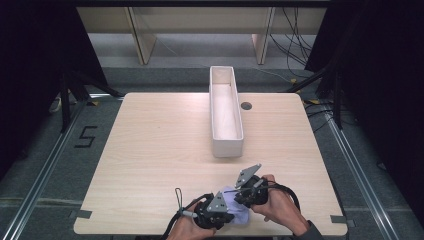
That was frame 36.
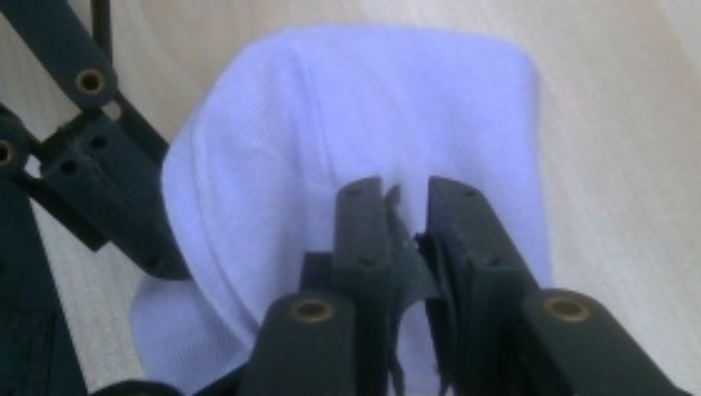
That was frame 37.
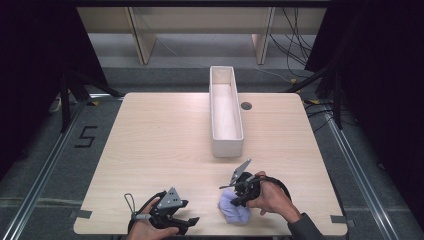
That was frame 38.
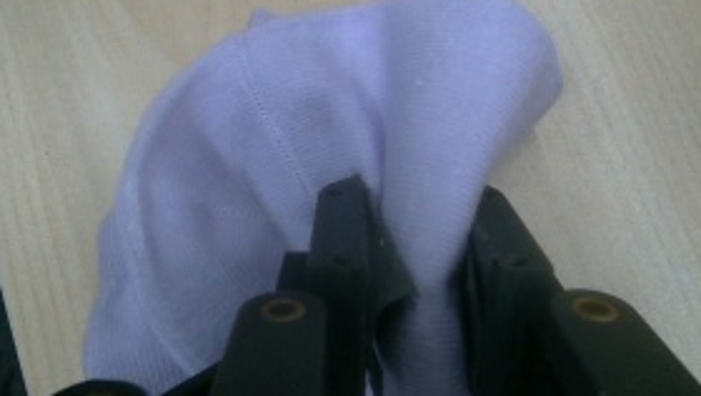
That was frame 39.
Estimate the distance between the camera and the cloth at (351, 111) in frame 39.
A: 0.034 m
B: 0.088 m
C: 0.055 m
B
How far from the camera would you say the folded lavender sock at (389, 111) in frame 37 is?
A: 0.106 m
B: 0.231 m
A
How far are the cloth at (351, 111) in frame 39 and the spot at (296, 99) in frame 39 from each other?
0.009 m
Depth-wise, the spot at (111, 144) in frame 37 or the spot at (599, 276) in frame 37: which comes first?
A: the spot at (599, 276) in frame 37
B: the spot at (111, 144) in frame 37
B
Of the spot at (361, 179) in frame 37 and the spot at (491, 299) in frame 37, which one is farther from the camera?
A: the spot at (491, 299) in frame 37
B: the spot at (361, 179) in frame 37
B
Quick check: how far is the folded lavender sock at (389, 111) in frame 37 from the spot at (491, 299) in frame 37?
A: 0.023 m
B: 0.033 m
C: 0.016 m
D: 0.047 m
D
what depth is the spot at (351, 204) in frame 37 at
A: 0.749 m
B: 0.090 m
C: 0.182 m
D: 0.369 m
B
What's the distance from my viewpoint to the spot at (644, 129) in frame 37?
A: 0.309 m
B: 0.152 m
B
